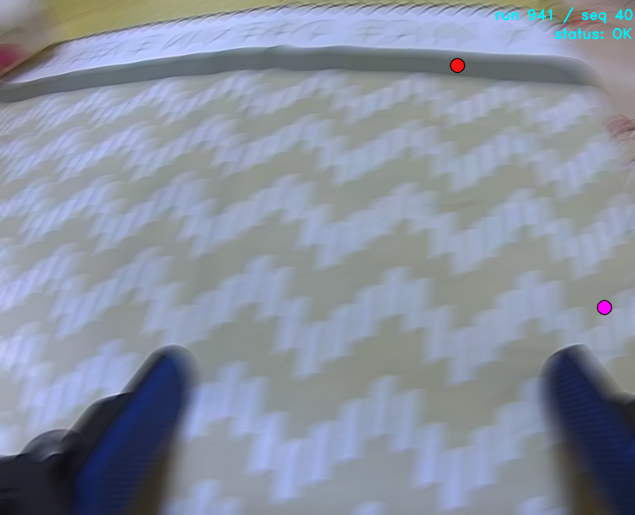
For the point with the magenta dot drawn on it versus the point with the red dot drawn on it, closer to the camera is the point with the magenta dot drawn on it.
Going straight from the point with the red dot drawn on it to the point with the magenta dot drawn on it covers 133 mm.
